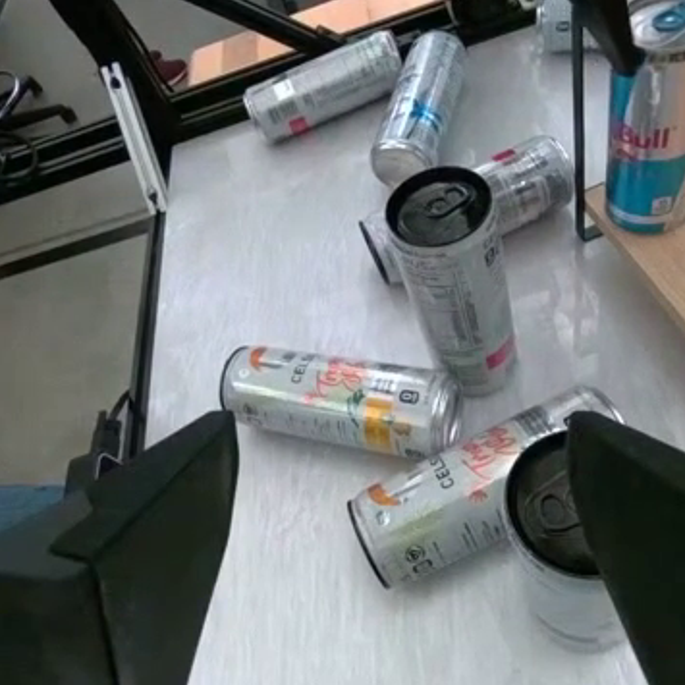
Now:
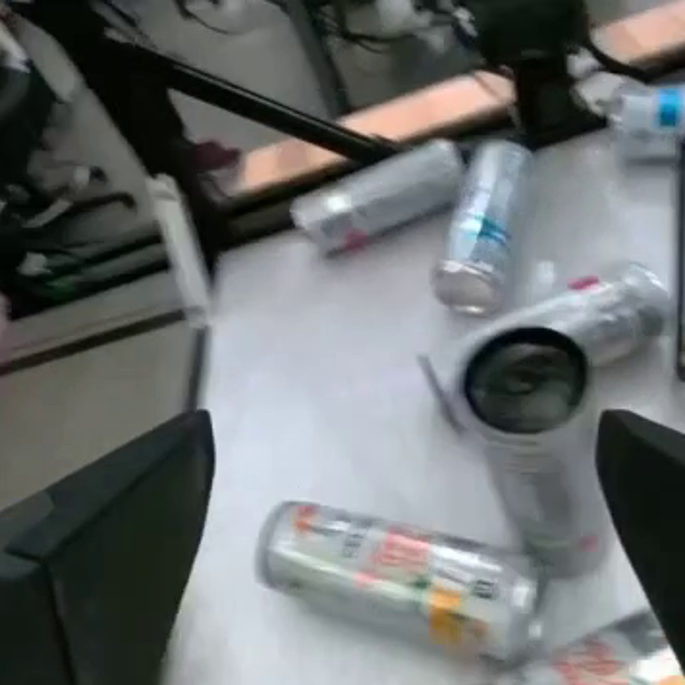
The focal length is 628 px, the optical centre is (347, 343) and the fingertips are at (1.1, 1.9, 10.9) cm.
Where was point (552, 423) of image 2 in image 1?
[458, 237]
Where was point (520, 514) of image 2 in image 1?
[440, 340]
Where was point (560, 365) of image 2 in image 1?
[467, 194]
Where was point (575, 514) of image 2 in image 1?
[483, 329]
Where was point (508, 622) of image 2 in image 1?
[428, 422]
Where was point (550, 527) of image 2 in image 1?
[464, 346]
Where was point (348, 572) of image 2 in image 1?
[295, 394]
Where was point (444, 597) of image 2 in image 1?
[376, 407]
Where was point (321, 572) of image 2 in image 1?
[272, 397]
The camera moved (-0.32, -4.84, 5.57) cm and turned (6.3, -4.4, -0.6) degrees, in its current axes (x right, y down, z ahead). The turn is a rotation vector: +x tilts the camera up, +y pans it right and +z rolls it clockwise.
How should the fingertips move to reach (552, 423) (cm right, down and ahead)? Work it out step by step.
Match in image 1: (458, 237)
Lens distortion: small
Without the rotation = (458, 237) rotated by (-6.3, 4.4, 0.6) degrees = (508, 307)
Disparity in y = 307 − 423 = -116 px
Pixels from centre = 307 − 343 = -36 px
Depth = (focal length × move down − pixels from centre × move ahead) / disparity = (628 × (-4.84) − (-36) × 5.57) / (-116) = (-3039.52 − (-200.52)) / (-116) = -2839 / (-116) = 24.5 cm
Right of the camera = (x − centre x) × depth / focal length = (552 − 347) × 24.5 / 628 = 8.0 cm
Down from the camera = (y − centre y) × depth / focal length = (423 − 343) × 24.5 / 628 = 3.1 cm
From the fingertips = (right, down, depth) − fingertips = (8.0, 3.1, 24.5) − (1.1, 1.9, 10.9) = (6.9, 1.2, 13.6) cm
Between the fingers? no
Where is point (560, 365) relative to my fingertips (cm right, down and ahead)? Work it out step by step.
Match in image 1: (467, 194)
Lens distortion: small
Without the rotation = (467, 194) rotated by (-6.3, 4.4, 0.6) degrees = (516, 265)
Disparity in y = 265 − 365 = -100 px
Pixels from centre = 265 − 343 = -78 px
Depth = (focal length × move down − pixels from centre × move ahead) / disparity = (628 × (-4.84) − (-78) × 5.57) / (-100) = (-3039.52 − (-434.46)) / (-100) = -2605.06 / (-100) = 26.1 cm
Right of the camera = (x − centre x) × depth / focal length = (560 − 347) × 26.1 / 628 = 8.9 cm
Down from the camera = (y − centre y) × depth / focal length = (365 − 343) × 26.1 / 628 = 0.9 cm
From the fingertips = (right, down, depth) − fingertips = (8.9, 0.9, 26.1) − (1.1, 1.9, 10.9) = (7.8, -1.0, 15.2) cm
Between the fingers? no
